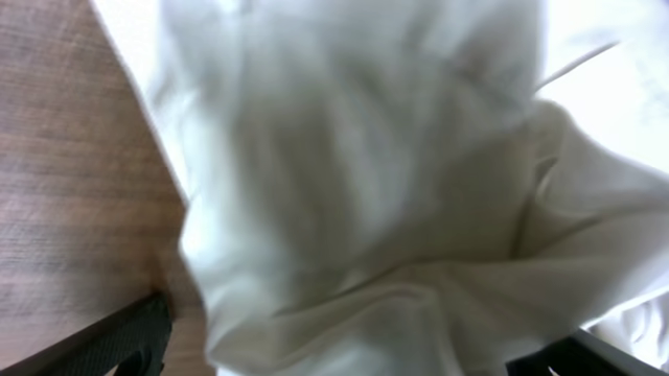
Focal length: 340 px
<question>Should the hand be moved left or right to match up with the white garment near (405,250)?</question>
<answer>right</answer>
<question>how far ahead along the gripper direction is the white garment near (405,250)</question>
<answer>0.010 metres</answer>
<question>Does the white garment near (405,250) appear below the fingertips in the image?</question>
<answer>no</answer>
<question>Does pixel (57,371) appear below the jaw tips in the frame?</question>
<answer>yes</answer>
